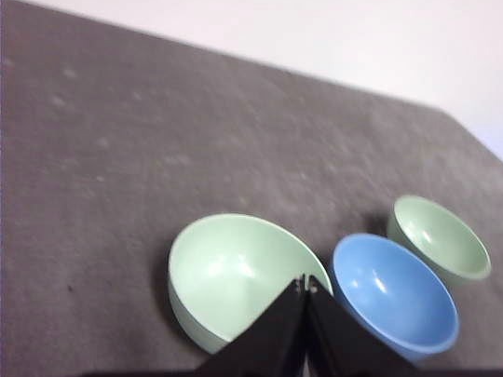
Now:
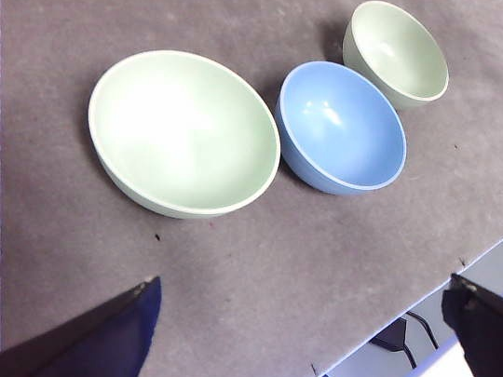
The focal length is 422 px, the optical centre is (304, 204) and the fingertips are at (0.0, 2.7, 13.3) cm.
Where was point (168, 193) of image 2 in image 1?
[225, 328]
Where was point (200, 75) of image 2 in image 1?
[264, 237]
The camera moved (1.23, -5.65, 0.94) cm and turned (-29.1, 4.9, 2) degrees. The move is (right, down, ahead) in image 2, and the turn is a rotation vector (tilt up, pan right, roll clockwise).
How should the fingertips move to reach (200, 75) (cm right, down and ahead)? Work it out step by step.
Same point in image 1: (264, 237)
Lens distortion: small
Corrected for the turn = (264, 237) rotated by (29.1, -4.9, -2) degrees = (218, 12)
Parallax in y = 12 − 75 = -63 px
Pixels from centre = 12 − 204 = -192 px
Depth = (focal length × move down − pixels from centre × move ahead) / parallax = (422 × (-5.65) − (-192) × 0.94) / (-63) = (-2384.3 − (-180.48)) / (-63) = -2203.82 / (-63) = 35.0 cm
Right of the camera = (x − centre x) × depth / focal length = (200 − 304) × 35.0 / 422 = -8.6 cm
Down from the camera = (y − centre y) × depth / focal length = (75 − 204) × 35.0 / 422 = -10.7 cm
Offset = (right, down, depth) − fingertips = (-8.6, -10.7, 35.0) − (0.0, 2.7, 13.3) = (-8.6, -13.4, 21.7) cm
Between the fingers? no
